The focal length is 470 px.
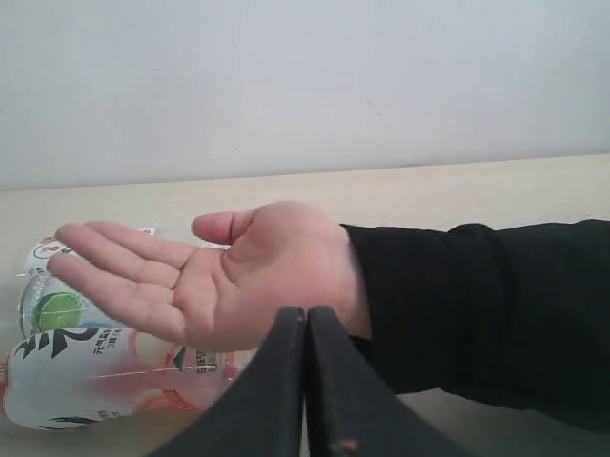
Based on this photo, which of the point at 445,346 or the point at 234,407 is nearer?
the point at 234,407

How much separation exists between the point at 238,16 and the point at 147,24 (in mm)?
117

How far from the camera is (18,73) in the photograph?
0.63 metres

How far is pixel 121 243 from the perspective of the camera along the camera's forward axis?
249mm

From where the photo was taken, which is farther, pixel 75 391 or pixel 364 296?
pixel 75 391

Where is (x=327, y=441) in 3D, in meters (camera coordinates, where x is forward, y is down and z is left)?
(0.066, 0.032, -0.003)

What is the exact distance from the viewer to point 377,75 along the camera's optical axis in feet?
2.10

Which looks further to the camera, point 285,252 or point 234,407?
point 285,252

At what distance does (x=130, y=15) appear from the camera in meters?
0.60

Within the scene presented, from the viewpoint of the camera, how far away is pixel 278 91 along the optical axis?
0.65 meters

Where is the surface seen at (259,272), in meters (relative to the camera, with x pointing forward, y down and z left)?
(0.221, 0.030, 0.021)

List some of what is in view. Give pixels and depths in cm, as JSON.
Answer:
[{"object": "red-white bottle", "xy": [87, 380], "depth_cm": 30.9}, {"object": "black sleeve", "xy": [476, 305], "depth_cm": 20.9}, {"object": "green-lime bottle", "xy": [49, 308], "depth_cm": 36.9}]

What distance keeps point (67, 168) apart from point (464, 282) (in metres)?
0.66

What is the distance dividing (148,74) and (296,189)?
0.25 metres

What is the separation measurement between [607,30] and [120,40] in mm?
632

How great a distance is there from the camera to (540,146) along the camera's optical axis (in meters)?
0.70

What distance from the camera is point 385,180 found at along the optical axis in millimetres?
660

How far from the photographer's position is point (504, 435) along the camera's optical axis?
1.042 ft
